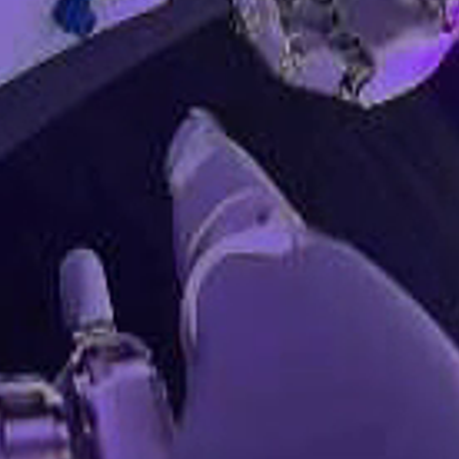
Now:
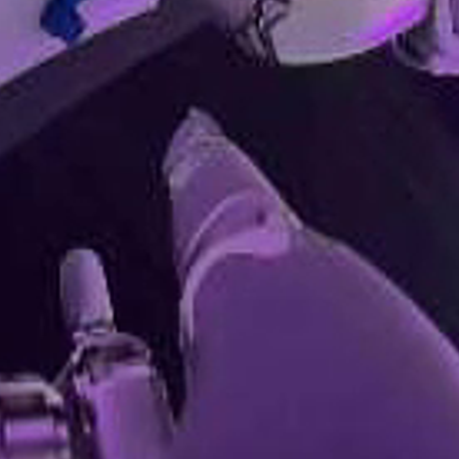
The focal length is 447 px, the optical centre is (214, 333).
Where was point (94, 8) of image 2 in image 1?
[106, 4]
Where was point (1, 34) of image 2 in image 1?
[14, 29]
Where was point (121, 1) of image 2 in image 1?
out of view
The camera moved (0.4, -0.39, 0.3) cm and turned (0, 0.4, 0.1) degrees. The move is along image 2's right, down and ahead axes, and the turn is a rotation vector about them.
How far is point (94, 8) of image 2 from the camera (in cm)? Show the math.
Same point in image 1: (106, 4)
Lens distortion: too large to triangulate
Estimated depth ≈ 27.9 cm
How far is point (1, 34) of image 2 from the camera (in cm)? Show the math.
Same point in image 1: (14, 29)
Lens distortion: too large to triangulate
Estimated depth ≈ 20.3 cm
